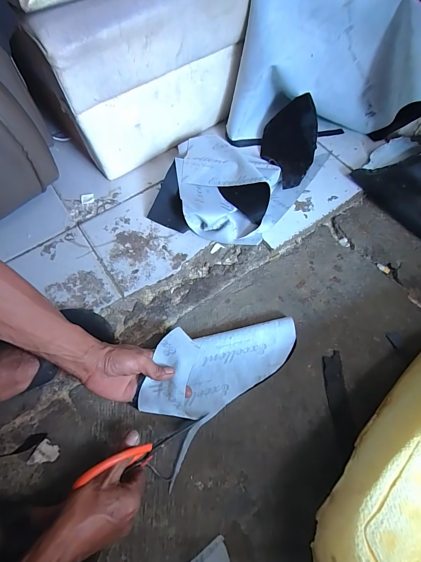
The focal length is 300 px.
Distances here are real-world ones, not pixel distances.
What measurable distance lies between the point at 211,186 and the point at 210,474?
520mm

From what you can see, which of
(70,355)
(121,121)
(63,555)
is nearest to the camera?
(63,555)

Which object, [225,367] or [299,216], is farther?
[299,216]

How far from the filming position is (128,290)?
579mm

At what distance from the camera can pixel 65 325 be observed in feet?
1.355

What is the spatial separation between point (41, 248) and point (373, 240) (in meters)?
0.693

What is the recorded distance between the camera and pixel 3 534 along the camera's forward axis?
39.0 cm

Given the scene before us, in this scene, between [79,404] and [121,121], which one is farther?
[121,121]

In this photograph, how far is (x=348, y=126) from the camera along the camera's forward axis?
0.724m

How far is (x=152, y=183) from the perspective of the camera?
691 mm

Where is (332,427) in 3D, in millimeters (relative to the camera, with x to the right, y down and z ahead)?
(196, 235, 471)

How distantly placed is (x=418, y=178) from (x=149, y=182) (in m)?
0.609

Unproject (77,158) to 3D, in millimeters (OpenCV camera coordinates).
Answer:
(-317, -293, 724)

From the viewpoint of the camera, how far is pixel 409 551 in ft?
0.992

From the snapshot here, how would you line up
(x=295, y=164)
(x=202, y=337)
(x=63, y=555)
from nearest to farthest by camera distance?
(x=63, y=555)
(x=202, y=337)
(x=295, y=164)

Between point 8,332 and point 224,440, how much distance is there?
1.122 feet

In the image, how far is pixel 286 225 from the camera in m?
0.625

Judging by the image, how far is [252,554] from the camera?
0.411m

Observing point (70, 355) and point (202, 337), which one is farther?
point (202, 337)

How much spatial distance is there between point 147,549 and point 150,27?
797 millimetres

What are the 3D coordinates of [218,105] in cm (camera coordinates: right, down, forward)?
(2.0, -41.3, 69.6)

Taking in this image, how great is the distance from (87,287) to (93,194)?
0.223 m

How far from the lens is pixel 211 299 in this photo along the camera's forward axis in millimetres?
580
